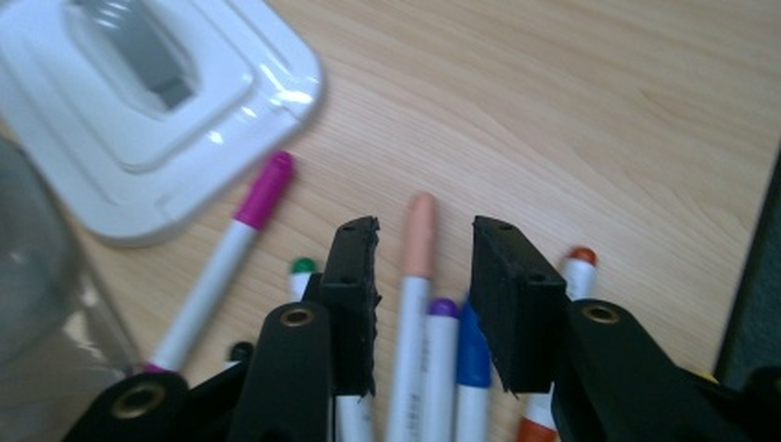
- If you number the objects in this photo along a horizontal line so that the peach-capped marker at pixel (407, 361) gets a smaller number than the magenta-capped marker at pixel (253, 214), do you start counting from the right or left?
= right
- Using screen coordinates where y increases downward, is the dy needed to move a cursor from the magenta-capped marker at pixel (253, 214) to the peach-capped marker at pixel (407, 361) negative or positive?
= positive
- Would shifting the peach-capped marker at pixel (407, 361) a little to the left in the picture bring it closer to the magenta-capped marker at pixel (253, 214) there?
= yes
